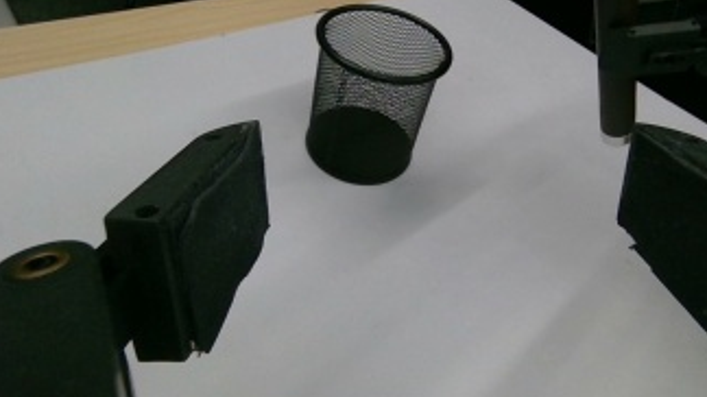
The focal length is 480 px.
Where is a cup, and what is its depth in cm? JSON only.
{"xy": [376, 90], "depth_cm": 28.7}
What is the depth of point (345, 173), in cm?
33.9
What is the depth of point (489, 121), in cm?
44.0
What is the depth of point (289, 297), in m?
0.27
